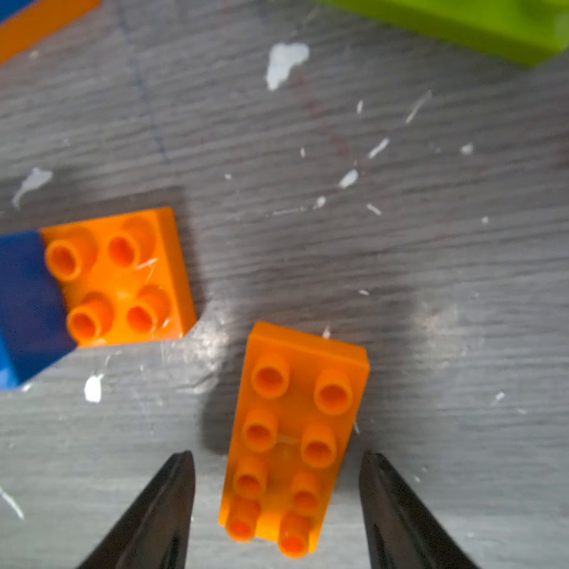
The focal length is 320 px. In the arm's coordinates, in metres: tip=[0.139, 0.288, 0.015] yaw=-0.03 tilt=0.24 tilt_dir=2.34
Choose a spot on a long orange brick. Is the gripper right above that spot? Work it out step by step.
Long orange brick: at (298, 433)
Going straight down, the gripper lands at: (288, 468)
Gap right in the picture ≈ 0.003 m
Gap up in the picture ≈ 0.017 m
Picture right, in the arm's axes = (cos(yaw), sin(yaw)) = (cos(-0.03), sin(-0.03)) = (1.000, -0.030)
Picture up, in the arm's axes = (-sin(yaw), cos(yaw)) = (0.030, 1.000)
Move = gap right × picture right + gap up × picture up = 0.003 × (1.000, -0.030) + 0.017 × (0.030, 1.000) = (0.004, 0.017) m
Target = tip + move = (0.139, 0.288) + (0.004, 0.017) = (0.143, 0.305) m
Distance to move = √(0.004² + 0.017²) = 0.017 m
Lined up (within 0.02 m)? 0.017 < 0.02, so yes
